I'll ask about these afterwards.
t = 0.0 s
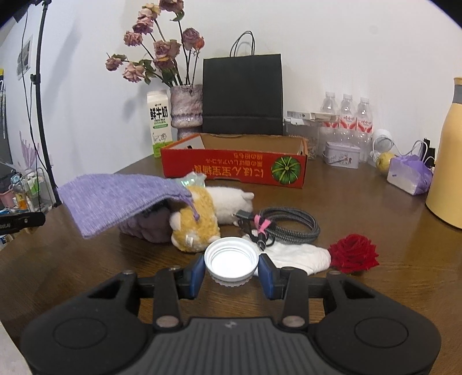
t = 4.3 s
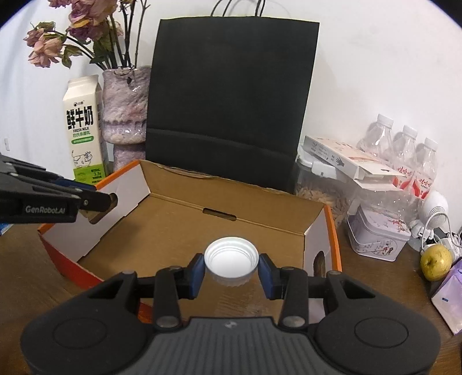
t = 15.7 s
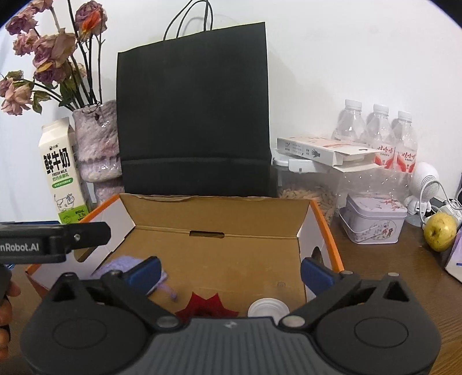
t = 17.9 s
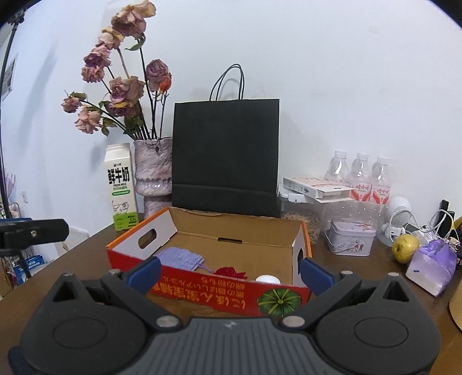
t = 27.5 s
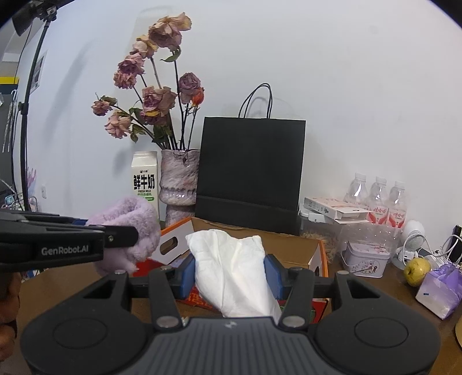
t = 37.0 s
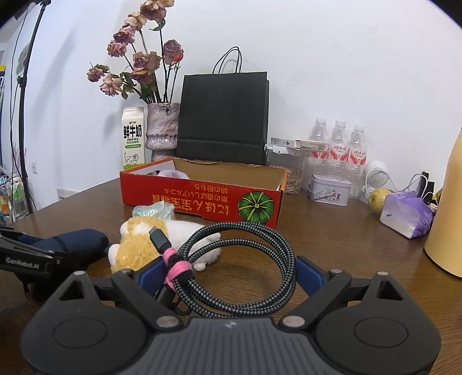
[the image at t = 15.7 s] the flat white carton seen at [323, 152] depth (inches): 10.1
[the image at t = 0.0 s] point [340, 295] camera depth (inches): 2.7
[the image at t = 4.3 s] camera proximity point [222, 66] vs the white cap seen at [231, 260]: white cap seen at [231, 260]
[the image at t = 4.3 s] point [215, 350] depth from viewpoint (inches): 1.8
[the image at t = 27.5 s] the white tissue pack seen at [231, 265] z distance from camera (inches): 5.2
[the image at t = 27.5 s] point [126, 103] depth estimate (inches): 27.3
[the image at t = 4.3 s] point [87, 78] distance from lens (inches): 11.6
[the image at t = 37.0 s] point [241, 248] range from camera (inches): 11.8
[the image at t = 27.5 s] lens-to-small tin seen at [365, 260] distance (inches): 16.1
